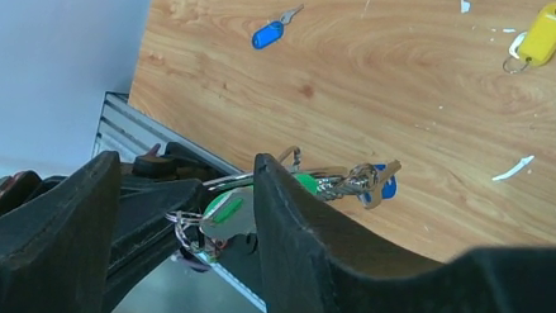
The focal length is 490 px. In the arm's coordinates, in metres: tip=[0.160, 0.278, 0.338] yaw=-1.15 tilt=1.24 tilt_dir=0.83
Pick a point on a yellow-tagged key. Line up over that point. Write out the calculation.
Yellow-tagged key: at (555, 20)
Going straight down, the gripper lands at: (537, 180)
Offset right in the picture ≈ 0.026 m
Offset up in the picture ≈ 0.112 m
Picture right, in the arm's axes = (cos(yaw), sin(yaw)) = (cos(-1.15), sin(-1.15)) = (0.408, -0.913)
Picture up, in the arm's axes = (-sin(yaw), cos(yaw)) = (0.913, 0.408)
Move = offset right · picture right + offset up · picture up = 0.026 · (0.408, -0.913) + 0.112 · (0.913, 0.408) = (0.113, 0.022) m
Target = tip + move = (0.160, 0.278) + (0.113, 0.022) = (0.273, 0.300) m
Length of the move = √(0.113² + 0.022²) = 0.115 m
Already lined up (within 0.02 m)? 0.115 ≥ 0.02, so no
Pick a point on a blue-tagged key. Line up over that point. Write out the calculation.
Blue-tagged key: at (270, 33)
Going straight down, the gripper lands at: (537, 180)
Offset right in the picture ≈ -0.248 m
Offset up in the picture ≈ 0.171 m
Picture right, in the arm's axes = (cos(yaw), sin(yaw)) = (cos(-1.15), sin(-1.15)) = (0.408, -0.913)
Picture up, in the arm's axes = (-sin(yaw), cos(yaw)) = (0.913, 0.408)
Move = offset right · picture right + offset up · picture up = -0.248 · (0.408, -0.913) + 0.171 · (0.913, 0.408) = (0.055, 0.296) m
Target = tip + move = (0.160, 0.278) + (0.055, 0.296) = (0.215, 0.574) m
Length of the move = √(0.055² + 0.296²) = 0.301 m
Already lined up (within 0.02 m)? 0.301 ≥ 0.02, so no
